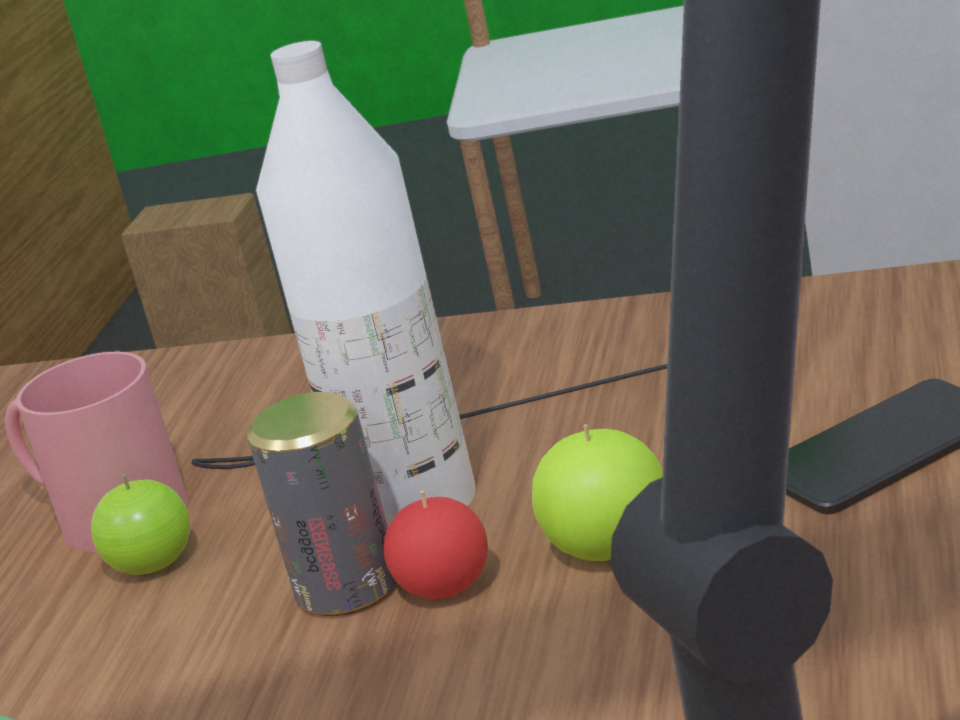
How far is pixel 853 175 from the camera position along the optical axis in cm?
241.0

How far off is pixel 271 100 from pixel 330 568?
128.76 inches

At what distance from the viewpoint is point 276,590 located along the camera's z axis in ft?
3.68

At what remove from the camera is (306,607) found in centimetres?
108.5

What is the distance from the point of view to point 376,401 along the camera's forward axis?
110.9 centimetres

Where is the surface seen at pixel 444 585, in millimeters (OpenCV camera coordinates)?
(-21, 131, 1051)

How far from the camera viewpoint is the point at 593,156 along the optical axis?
3.75m

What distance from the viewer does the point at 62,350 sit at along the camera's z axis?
3269mm

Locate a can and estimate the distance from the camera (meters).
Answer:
(322, 502), 1.043 meters

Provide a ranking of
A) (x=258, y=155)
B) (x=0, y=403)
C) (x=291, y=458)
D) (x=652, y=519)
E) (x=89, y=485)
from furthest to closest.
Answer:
1. (x=258, y=155)
2. (x=0, y=403)
3. (x=89, y=485)
4. (x=291, y=458)
5. (x=652, y=519)

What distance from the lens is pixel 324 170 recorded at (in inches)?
41.42

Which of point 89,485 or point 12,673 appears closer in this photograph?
point 12,673

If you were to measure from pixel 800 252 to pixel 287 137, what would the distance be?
45.0 centimetres

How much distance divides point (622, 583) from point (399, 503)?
399 millimetres

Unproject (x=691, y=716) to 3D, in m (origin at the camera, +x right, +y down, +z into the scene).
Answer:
(0.089, 0.150, 0.758)

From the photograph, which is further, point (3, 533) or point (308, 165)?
point (3, 533)

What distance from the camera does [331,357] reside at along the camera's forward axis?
1.10 metres

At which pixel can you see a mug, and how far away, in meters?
(91, 436), 1.175 meters

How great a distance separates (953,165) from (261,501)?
143.0cm
